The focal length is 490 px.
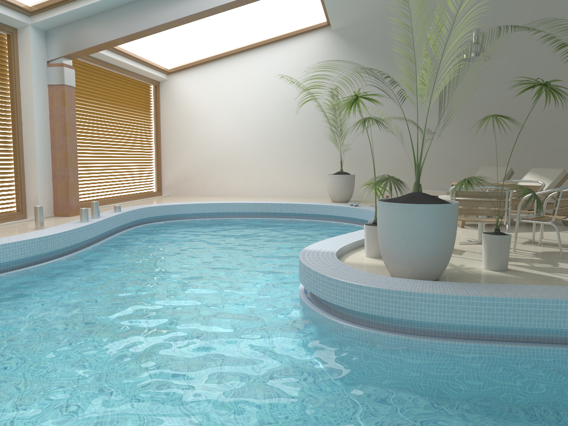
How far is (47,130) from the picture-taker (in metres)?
8.17

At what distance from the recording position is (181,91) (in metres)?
12.9

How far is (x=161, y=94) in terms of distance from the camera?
511 inches

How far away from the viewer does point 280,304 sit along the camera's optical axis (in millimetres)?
4237

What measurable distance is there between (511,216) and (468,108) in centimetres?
391

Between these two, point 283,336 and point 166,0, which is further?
point 166,0

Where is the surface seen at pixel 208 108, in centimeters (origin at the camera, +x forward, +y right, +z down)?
(1281, -197, -272)

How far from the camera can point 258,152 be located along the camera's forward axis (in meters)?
12.7

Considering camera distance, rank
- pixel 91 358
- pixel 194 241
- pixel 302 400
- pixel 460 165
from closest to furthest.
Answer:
pixel 302 400, pixel 91 358, pixel 194 241, pixel 460 165

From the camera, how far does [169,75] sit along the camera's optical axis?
12898 mm

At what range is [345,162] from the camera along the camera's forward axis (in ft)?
40.5

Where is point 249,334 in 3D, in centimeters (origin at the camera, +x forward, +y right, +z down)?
(350, -24, 87)

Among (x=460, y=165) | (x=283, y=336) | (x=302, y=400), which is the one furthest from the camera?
(x=460, y=165)

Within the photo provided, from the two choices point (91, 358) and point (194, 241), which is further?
point (194, 241)

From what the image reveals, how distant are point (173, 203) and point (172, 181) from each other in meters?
3.35

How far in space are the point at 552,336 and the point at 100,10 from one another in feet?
25.1

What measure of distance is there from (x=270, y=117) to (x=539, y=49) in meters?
6.47

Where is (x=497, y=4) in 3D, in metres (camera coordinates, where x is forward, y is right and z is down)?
(11.38, 4.94, -4.82)

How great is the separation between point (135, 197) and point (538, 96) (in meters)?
9.38

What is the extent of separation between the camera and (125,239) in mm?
7575

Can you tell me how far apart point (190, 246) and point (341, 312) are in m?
3.62

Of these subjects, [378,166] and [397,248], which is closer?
[397,248]

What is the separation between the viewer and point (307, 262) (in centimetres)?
433
